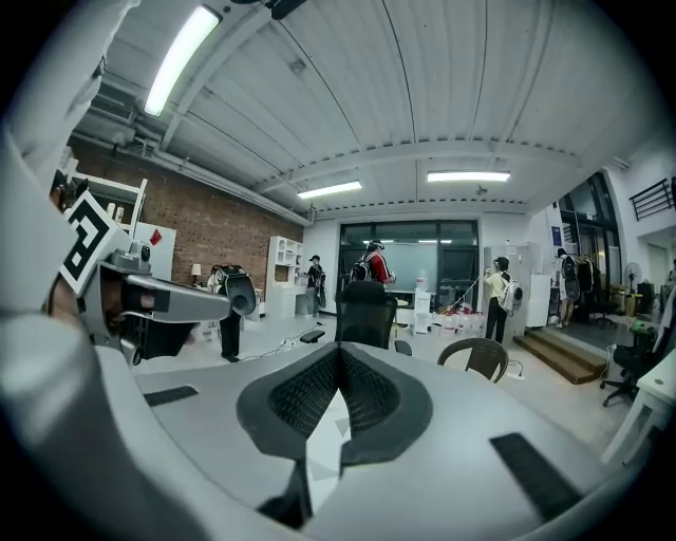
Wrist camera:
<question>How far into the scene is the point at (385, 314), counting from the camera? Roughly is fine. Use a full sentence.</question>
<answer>The depth of the point at (385, 314) is 120 cm.</answer>
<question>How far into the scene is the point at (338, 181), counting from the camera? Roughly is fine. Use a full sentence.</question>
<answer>The depth of the point at (338, 181) is 287 cm.</answer>
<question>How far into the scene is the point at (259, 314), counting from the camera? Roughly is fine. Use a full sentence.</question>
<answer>The depth of the point at (259, 314) is 301 cm.</answer>
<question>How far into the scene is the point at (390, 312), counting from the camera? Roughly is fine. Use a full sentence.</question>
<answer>The depth of the point at (390, 312) is 120 cm.</answer>
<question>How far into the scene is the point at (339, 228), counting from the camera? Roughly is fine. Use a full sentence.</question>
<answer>The depth of the point at (339, 228) is 442 cm.</answer>
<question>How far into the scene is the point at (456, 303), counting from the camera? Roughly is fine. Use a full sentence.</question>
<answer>The depth of the point at (456, 303) is 295 cm.</answer>
